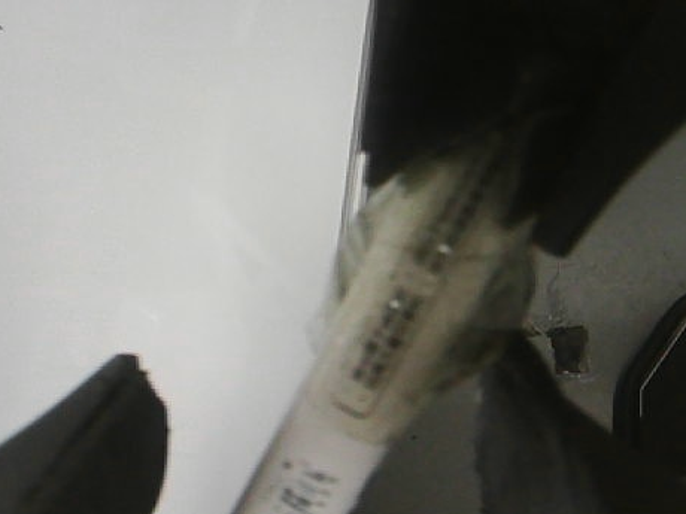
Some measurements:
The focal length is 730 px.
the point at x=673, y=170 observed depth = 1111 mm
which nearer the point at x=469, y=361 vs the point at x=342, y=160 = the point at x=469, y=361
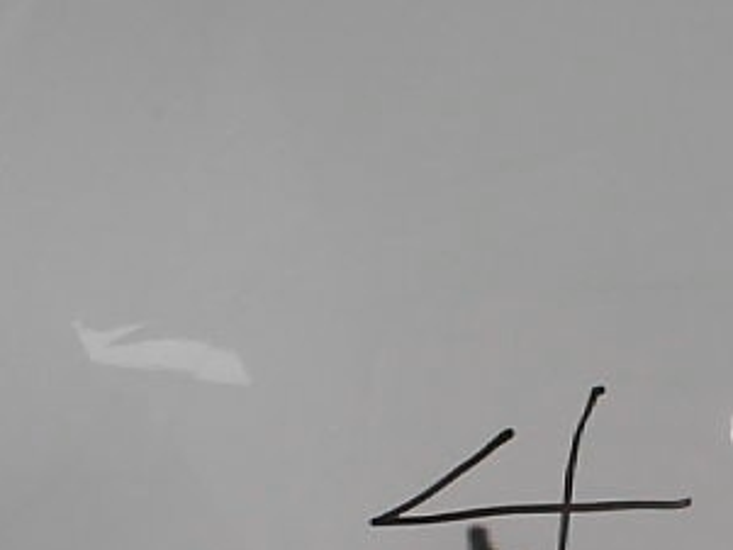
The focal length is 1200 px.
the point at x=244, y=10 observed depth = 513 mm
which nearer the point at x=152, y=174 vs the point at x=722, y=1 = the point at x=722, y=1
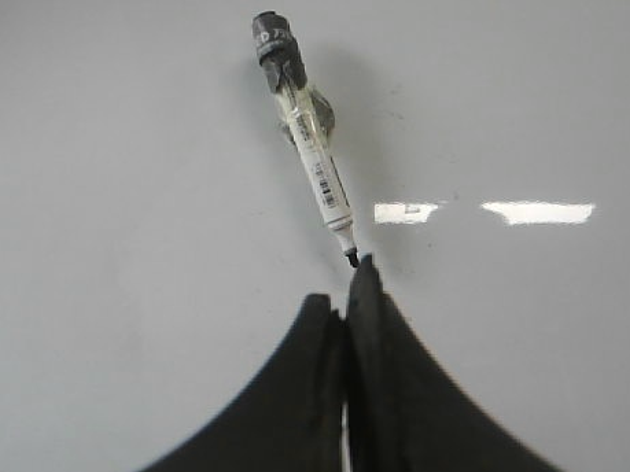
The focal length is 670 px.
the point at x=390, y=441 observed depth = 76 mm
